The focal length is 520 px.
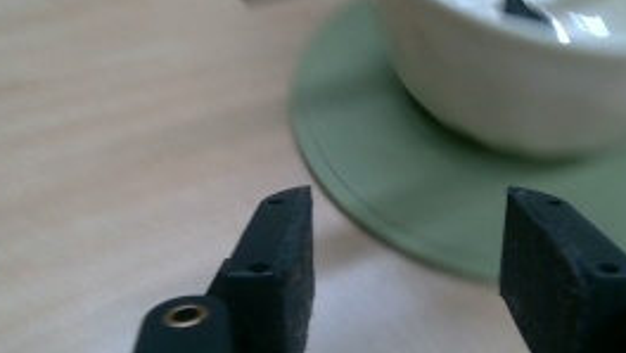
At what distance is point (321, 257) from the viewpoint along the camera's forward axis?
0.156 metres

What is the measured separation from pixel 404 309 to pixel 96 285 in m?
0.090

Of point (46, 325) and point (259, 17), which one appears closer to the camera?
point (46, 325)

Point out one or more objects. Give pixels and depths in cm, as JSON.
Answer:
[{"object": "green saucer", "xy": [413, 202], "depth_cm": 16.2}, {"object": "cream bowl", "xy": [565, 84], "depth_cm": 11.4}]

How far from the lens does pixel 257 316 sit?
72mm

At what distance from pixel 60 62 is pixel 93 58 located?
1.3cm

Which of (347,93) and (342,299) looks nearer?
(342,299)

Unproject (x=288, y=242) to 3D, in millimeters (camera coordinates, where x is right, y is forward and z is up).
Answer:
(-4, 81, -10)

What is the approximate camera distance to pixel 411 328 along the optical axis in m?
0.141

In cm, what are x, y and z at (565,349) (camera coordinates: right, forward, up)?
(3.8, 7.3, -2.6)

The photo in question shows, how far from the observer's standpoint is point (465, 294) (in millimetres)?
146

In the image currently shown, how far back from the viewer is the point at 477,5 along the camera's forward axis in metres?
0.195

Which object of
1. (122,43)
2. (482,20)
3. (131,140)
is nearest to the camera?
(482,20)

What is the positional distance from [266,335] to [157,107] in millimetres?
144

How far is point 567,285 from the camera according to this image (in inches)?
2.83

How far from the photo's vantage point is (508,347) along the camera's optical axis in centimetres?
13.6

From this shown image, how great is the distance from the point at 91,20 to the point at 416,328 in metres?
0.188

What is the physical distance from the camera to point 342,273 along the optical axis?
15.2cm
